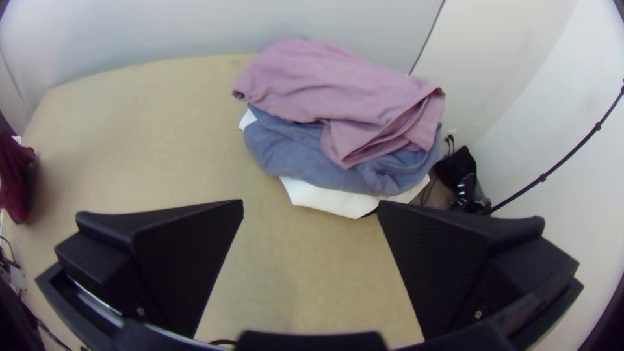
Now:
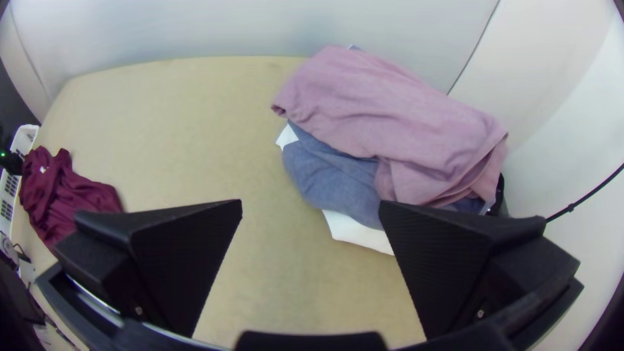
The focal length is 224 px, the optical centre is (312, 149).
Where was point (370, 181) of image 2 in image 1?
[317, 144]
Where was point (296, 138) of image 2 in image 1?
[254, 119]
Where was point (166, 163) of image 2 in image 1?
[142, 153]
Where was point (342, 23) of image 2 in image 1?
[297, 20]
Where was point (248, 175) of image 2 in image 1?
[215, 157]
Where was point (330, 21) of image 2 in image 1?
[286, 19]
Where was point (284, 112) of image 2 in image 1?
[243, 96]
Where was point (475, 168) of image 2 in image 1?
[406, 118]
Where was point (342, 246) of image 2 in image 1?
[302, 212]
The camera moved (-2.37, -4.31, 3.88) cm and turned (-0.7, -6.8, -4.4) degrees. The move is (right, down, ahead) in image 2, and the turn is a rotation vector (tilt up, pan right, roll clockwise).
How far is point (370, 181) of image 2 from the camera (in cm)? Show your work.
Match in image 1: (317, 144)
Lens distortion: small
With the camera's turn undone = (317, 144) rotated by (0.7, 6.8, 4.4) degrees = (344, 143)
Parallax in y = 143 − 181 = -38 px
Pixels from centre = 143 − 149 = -6 px
Depth = (focal length × move down − pixels from centre × move ahead) ÷ parallax = (224 × (-4.31) − (-6) × 3.88) ÷ (-38) = (-965.44 − (-23.28)) ÷ (-38) = -942.16 ÷ (-38) = 24.8 cm
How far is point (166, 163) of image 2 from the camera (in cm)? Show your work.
Match in image 1: (142, 153)
Lens distortion: too large to triangulate
Depth by eye ≈ 32.7 cm
